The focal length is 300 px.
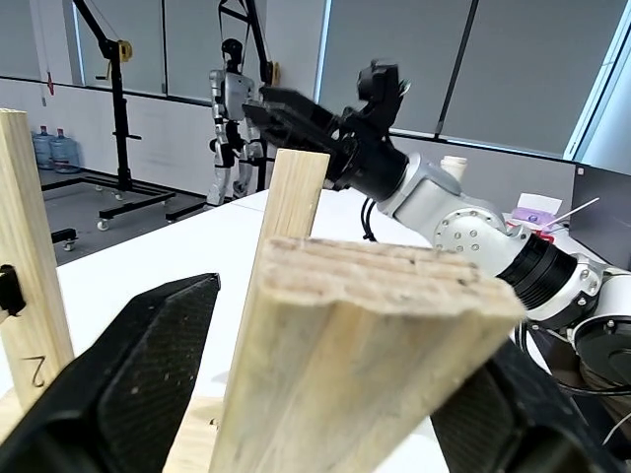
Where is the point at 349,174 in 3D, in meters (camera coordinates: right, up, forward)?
(0.029, 0.071, 0.254)

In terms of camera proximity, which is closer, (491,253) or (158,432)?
(158,432)

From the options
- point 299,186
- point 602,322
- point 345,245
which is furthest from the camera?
point 602,322

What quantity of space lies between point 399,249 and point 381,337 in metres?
0.03

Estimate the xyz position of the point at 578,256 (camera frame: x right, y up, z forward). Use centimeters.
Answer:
(23.1, 0.1, 26.3)

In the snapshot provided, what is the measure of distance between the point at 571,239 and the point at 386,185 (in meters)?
0.96

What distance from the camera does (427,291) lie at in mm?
64

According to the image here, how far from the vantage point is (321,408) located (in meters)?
0.07

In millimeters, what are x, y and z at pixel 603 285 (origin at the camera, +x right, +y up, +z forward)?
(245, -23, 253)

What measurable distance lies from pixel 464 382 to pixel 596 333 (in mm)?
262

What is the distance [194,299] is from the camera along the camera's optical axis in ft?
0.27

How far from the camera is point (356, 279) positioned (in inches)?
2.56

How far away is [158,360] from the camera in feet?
0.21

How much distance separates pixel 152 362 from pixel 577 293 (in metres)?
0.31

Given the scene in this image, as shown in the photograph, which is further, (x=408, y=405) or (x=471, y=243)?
(x=471, y=243)

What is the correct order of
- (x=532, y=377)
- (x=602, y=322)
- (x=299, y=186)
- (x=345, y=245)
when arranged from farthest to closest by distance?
(x=602, y=322), (x=299, y=186), (x=345, y=245), (x=532, y=377)

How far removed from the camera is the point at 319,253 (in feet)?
0.24

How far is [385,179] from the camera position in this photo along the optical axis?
25.7cm

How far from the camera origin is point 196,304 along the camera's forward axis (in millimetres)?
82

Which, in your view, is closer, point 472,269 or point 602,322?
point 472,269

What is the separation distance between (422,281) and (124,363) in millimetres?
61

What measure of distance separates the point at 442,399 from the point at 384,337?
0.080ft

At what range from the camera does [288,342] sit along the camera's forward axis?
0.06 meters
